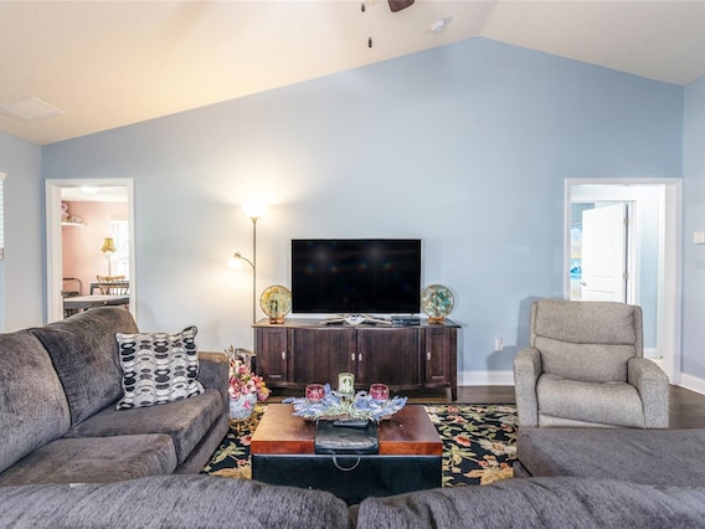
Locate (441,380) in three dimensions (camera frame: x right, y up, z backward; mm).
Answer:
(777, -1020, -3561)

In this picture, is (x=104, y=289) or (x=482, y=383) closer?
(x=482, y=383)

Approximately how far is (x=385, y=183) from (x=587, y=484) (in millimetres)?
3570

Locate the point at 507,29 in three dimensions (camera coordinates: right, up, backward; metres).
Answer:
(1.42, 2.16, -3.74)

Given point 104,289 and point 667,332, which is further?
point 104,289

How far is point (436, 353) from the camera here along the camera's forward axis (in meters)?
3.57

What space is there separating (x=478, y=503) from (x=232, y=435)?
96.0 inches

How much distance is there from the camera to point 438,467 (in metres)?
1.80

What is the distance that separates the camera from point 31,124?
349 cm

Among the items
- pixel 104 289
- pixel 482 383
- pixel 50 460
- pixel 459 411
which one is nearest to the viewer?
pixel 50 460

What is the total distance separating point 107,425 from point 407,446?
1440mm

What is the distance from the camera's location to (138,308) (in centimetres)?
402

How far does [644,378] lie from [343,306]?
231cm

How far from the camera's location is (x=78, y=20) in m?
2.38

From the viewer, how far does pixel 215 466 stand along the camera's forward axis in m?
2.29

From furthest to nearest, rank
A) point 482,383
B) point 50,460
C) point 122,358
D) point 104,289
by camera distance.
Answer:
point 104,289 → point 482,383 → point 122,358 → point 50,460

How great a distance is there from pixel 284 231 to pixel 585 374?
9.16 ft

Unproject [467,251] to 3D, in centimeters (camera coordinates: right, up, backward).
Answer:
(114, 13, -405)

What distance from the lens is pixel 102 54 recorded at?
275 cm

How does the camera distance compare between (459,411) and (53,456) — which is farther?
(459,411)

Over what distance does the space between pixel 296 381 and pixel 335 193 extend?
1.84 metres

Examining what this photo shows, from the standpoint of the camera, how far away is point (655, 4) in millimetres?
2986

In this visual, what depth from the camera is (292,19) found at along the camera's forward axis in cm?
295
